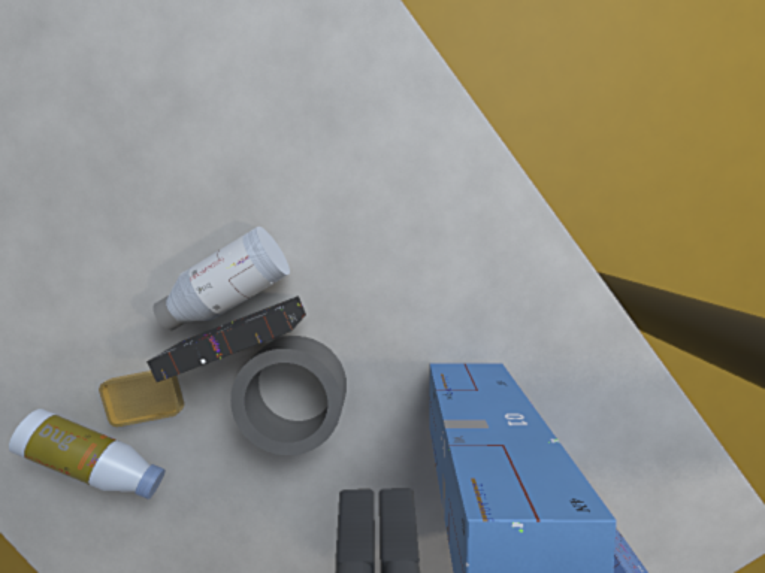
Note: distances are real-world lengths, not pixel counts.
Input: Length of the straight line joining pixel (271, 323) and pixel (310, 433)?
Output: About 11.8 centimetres
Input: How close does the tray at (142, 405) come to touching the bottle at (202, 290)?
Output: About 5.0 centimetres
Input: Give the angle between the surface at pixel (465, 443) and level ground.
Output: About 90°
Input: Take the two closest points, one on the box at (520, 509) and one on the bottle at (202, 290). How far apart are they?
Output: About 16.0 centimetres
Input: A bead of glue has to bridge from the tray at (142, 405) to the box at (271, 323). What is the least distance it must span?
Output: About 2.0 centimetres
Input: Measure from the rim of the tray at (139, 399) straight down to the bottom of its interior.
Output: About 0.8 centimetres
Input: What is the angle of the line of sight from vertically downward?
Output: About 8°
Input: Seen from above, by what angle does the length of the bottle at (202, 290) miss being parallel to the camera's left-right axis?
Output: About 31°
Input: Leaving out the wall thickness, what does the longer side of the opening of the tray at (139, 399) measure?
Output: About 6.8 centimetres
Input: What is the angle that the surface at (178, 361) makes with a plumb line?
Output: About 90°
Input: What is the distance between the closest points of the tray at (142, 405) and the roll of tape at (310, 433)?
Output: About 6.6 centimetres
